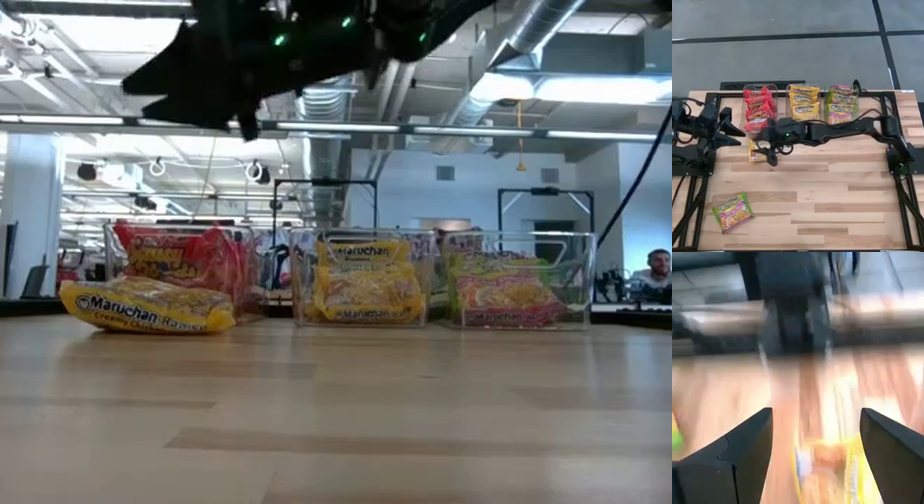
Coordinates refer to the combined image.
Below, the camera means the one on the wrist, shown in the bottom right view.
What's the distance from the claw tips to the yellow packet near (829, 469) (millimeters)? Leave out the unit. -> 124
